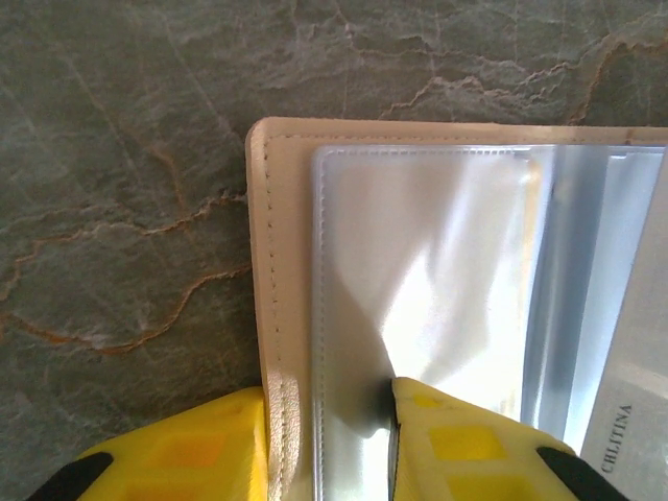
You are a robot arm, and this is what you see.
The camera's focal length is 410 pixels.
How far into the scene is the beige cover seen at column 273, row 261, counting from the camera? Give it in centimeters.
8.1cm

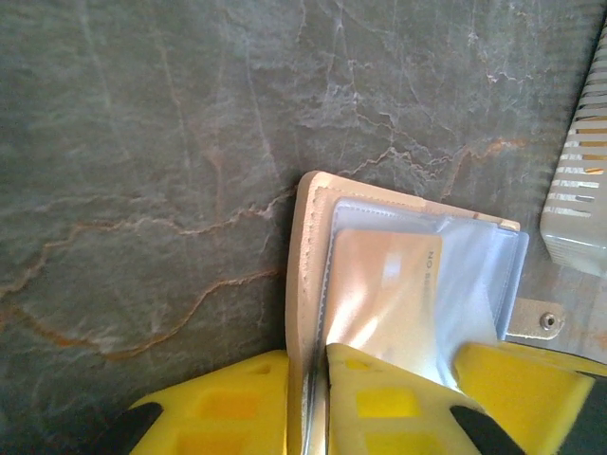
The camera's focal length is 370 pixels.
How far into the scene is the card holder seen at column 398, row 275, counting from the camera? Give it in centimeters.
12.0cm

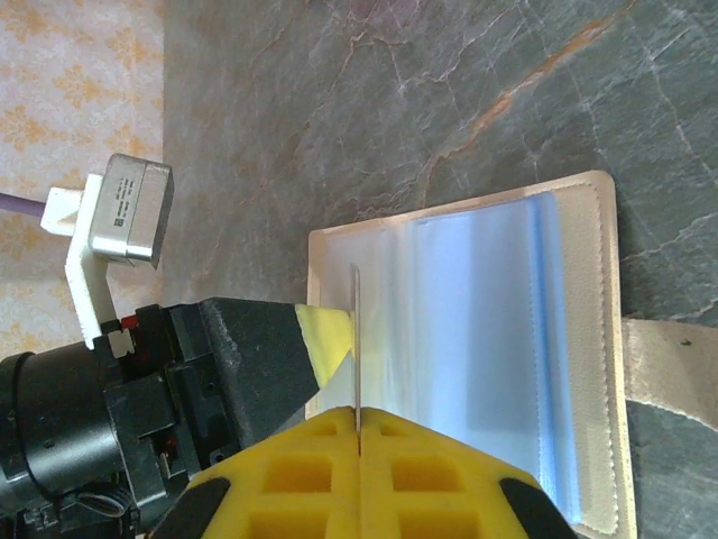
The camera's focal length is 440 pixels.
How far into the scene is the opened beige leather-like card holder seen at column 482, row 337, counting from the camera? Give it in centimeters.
15.3cm

